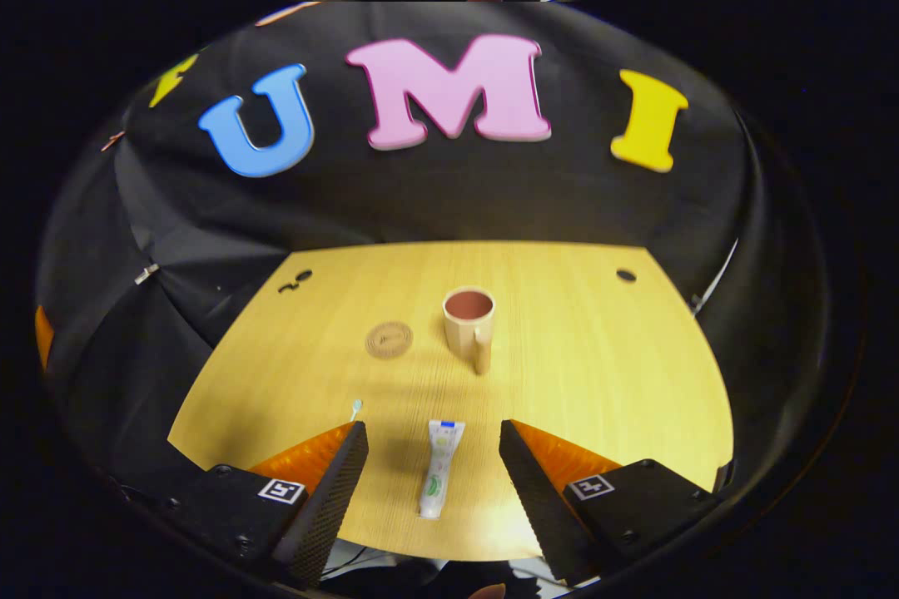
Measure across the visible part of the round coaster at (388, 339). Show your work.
True size ≈ 9.2 cm
Opposite edges: (365, 340), (412, 340)
Apparent size = 412 - 365 = 47 px
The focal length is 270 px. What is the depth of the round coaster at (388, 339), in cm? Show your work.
Distance from the camera = focal length × true size / apparent size = 270 × 9.2 / 47 = 52.9 cm
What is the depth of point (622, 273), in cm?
52.2
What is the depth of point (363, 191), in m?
0.563
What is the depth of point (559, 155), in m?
0.427
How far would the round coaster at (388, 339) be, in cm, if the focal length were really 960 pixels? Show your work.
Distance from the camera = focal length × true size / apparent size = 960 × 9.2 / 47 = 187.9 cm
